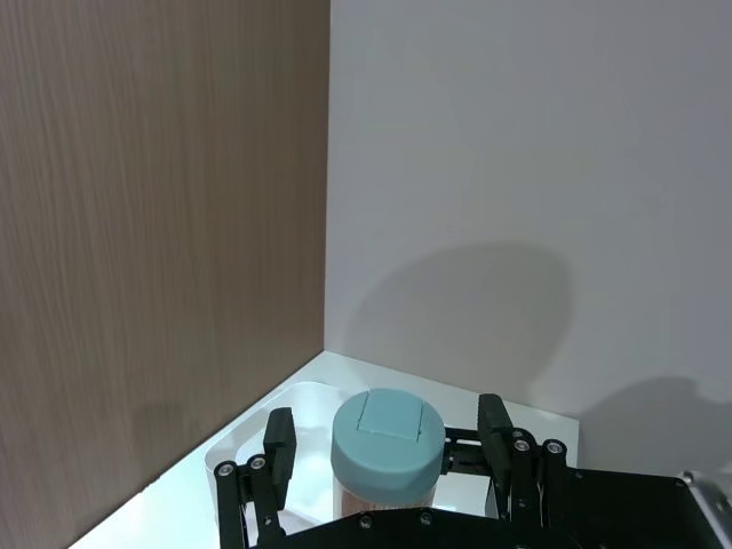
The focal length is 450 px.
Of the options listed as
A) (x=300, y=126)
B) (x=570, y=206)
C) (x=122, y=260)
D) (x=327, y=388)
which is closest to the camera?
(x=122, y=260)

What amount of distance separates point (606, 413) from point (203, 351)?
24.62 inches

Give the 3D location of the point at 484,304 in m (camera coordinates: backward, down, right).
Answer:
(-0.749, 0.062, 0.193)

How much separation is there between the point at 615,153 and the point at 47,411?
73.6cm

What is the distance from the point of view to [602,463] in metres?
0.738

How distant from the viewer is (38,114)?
0.386m

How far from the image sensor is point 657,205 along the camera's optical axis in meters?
0.603

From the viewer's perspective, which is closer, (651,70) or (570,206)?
(651,70)

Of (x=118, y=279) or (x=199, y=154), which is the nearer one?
(x=118, y=279)

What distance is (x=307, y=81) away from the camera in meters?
0.706

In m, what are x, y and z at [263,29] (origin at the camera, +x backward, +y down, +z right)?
(-0.601, -0.321, -0.140)

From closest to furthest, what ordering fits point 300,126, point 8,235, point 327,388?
point 8,235 < point 327,388 < point 300,126

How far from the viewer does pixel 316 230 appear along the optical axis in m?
0.822

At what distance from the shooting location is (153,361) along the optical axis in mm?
548

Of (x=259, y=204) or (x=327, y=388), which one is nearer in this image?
(x=327, y=388)

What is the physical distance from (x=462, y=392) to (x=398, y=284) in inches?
8.87

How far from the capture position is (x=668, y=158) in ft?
1.912

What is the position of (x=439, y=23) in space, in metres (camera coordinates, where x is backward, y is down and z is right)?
(-0.655, -0.358, 0.105)

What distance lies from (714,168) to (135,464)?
81.4 centimetres

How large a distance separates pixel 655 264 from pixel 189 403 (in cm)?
67.4

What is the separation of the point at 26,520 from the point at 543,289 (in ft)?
2.285

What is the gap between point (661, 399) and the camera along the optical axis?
0.670m

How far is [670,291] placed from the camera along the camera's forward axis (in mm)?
624
